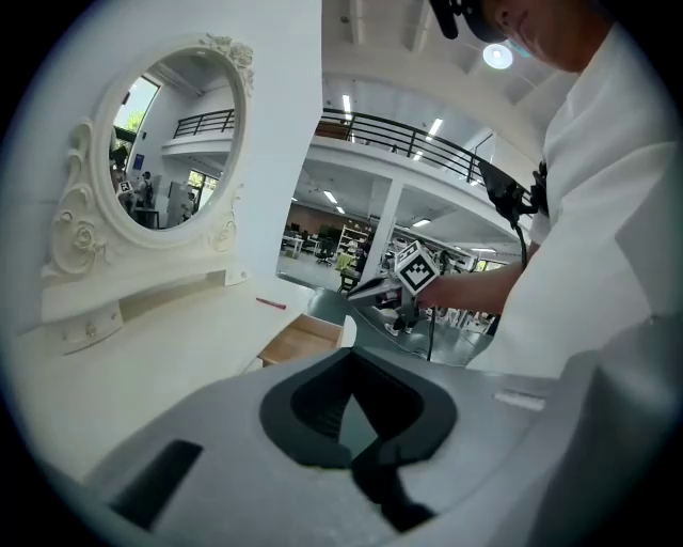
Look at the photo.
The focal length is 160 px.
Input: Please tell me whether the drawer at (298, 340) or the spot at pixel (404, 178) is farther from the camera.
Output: The spot at pixel (404, 178) is further away.
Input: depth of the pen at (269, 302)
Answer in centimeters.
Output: Roughly 60.4 centimeters from the viewpoint.
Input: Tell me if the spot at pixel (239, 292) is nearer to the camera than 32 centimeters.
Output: Nope.
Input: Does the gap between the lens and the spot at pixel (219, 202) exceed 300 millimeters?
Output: Yep.
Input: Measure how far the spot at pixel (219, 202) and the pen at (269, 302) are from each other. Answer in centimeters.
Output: The distance is about 45.7 centimeters.
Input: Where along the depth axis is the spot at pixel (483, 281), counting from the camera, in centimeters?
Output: Roughly 27.6 centimeters from the viewpoint.
